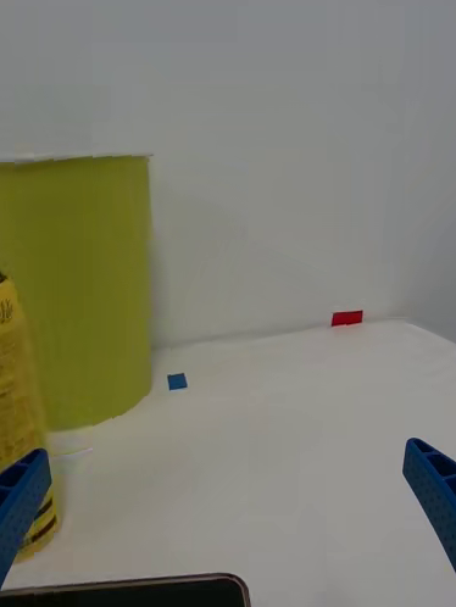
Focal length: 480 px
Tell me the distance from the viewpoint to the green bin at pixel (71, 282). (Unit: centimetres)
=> Approximately 38.6 centimetres.
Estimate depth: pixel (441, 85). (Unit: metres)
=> Approximately 0.580 metres.
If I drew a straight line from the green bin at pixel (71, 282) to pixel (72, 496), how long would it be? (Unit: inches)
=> Approximately 6.4 inches.
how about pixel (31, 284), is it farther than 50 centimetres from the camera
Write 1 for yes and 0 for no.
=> 0
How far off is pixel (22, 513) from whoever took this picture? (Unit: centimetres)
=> Approximately 11.9 centimetres.
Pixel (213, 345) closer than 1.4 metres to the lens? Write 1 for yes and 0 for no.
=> 1
